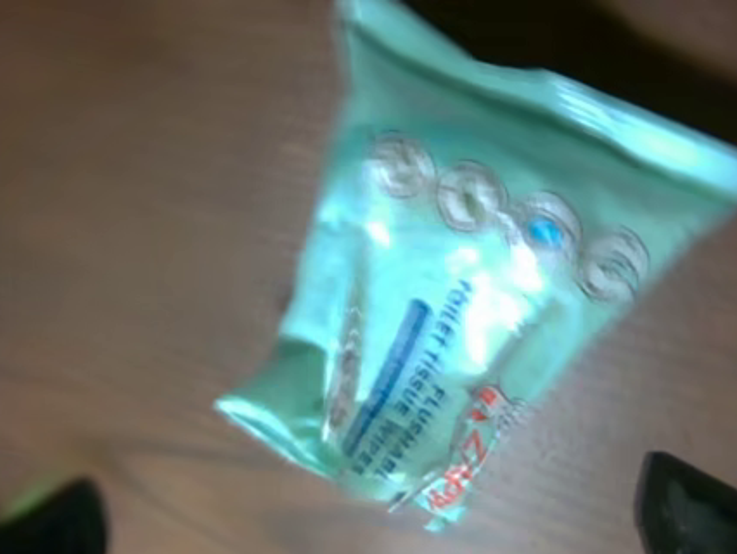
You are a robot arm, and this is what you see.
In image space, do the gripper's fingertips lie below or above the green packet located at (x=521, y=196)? below
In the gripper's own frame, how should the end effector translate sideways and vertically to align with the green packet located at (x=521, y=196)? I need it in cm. right: 2.7 / up: 5.0
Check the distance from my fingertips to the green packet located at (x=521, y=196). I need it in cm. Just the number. 6.0
